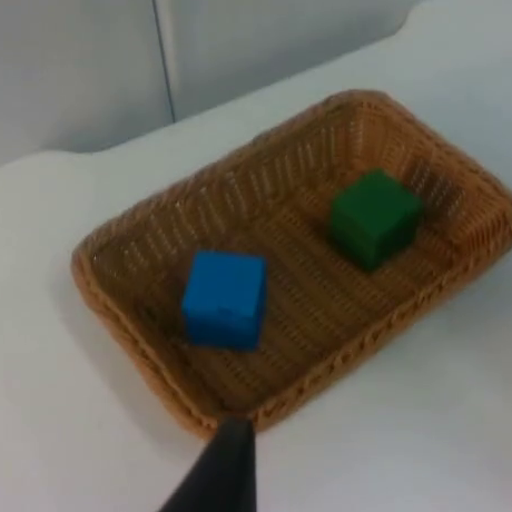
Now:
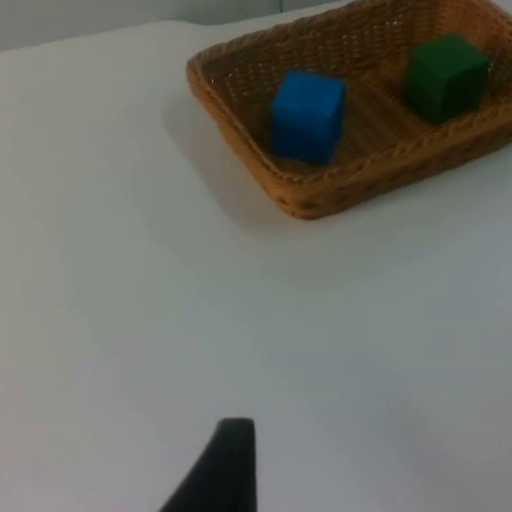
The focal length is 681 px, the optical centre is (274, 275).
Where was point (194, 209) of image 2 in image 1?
[107, 437]
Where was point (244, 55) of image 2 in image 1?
[140, 228]
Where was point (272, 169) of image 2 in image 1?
[195, 415]
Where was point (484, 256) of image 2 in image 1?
[449, 451]
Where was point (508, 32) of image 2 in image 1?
[436, 156]
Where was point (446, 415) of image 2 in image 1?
out of view
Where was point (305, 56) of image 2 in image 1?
[212, 208]
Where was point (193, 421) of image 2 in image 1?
out of view
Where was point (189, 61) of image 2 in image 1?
[74, 254]
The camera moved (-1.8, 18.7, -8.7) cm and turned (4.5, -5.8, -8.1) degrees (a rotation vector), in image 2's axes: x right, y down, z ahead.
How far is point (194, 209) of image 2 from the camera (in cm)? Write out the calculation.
Match in image 1: (107, 437)
Lens distortion: small
Corrected for the turn = (107, 437) rotated by (-4.5, 5.8, 8.1) degrees = (151, 470)
Shift in y = 470 - 209 = 261 px
Pixels from centre = 470 - 275 = 195 px
Depth = (focal length × move down - pixels from centre × move ahead) / shift = (681 × 18.7 - 195 × (-8.7)) / 261 = (12734.7 - (-1696.5)) / 261 = 14431.2 / 261 = 55.3 cm
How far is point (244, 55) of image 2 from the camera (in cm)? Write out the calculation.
Match in image 1: (140, 228)
Lens distortion: small
Corrected for the turn = (140, 228) rotated by (-4.5, 5.8, 8.1) degrees = (215, 268)
Shift in y = 268 - 55 = 213 px
Pixels from centre = 268 - 275 = -7 px
Depth = (focal length × move down - pixels from centre × move ahead) / shift = (681 × 18.7 - (-7) × (-8.7)) / 213 = (12734.7 - 60.9) / 213 = 12673.8 / 213 = 59.5 cm
